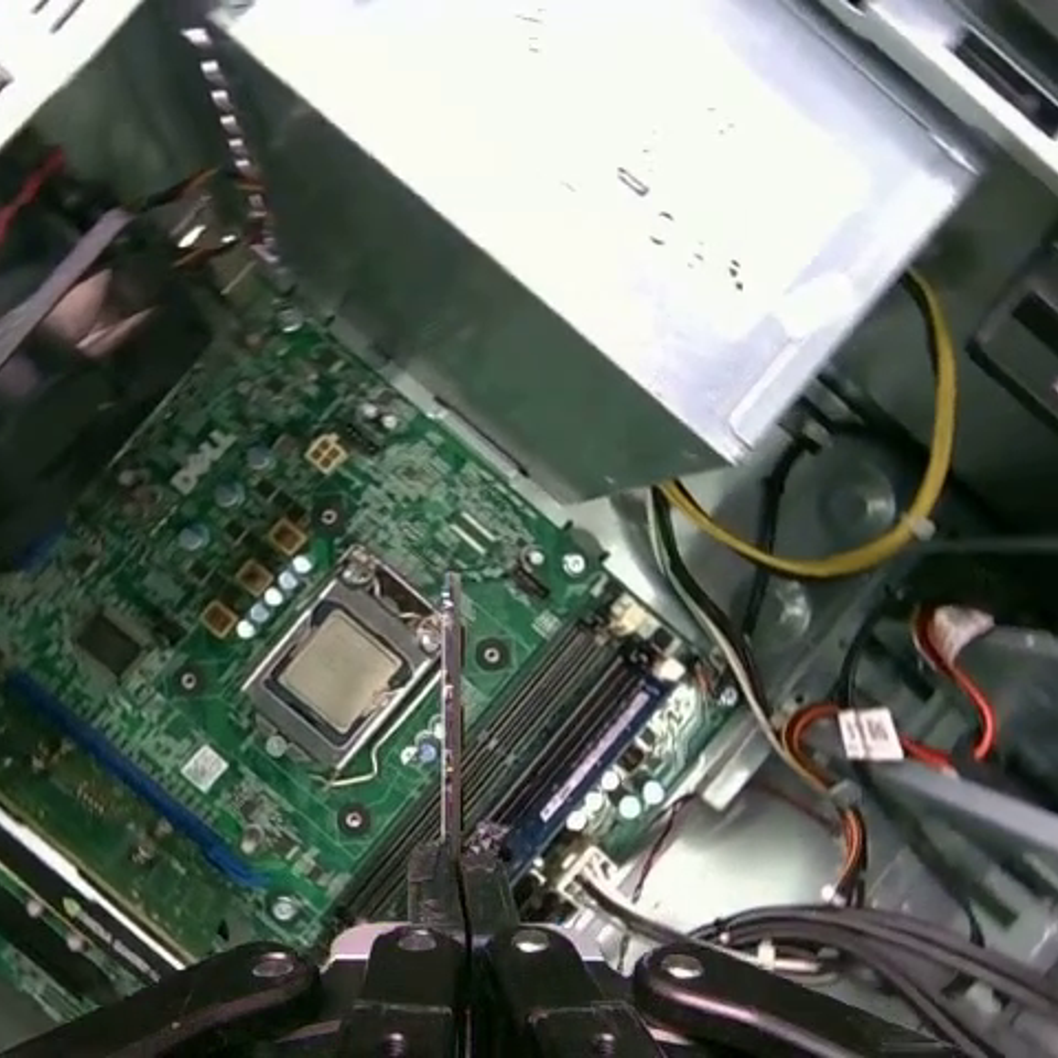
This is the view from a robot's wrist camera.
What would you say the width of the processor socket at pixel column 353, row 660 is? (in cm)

I'd say 4.7 centimeters.

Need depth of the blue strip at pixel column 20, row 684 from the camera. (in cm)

Somewhere near 29.6 centimeters.

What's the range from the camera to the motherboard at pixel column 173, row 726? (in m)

Somewhere near 0.304 meters.

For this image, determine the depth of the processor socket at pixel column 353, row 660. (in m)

Roughly 0.301 meters.

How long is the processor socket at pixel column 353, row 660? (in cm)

It comes to about 6.7 centimeters.

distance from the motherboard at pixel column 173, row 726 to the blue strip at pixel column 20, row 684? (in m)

About 0.053 meters.

